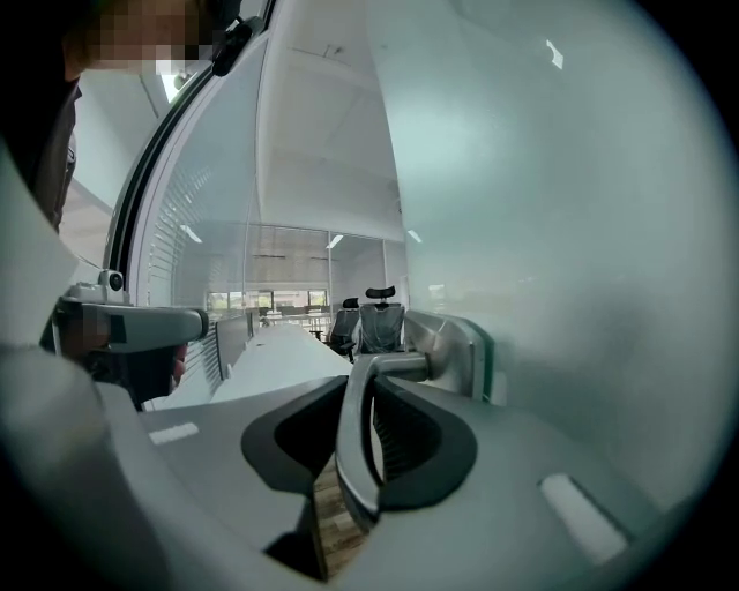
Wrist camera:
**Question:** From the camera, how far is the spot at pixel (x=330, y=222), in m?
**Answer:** Approx. 3.19 meters

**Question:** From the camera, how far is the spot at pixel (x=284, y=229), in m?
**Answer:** Approx. 2.89 meters

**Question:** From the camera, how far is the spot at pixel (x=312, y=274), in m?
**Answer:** Approx. 3.11 meters

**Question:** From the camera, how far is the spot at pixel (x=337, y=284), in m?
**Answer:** Approx. 3.25 meters

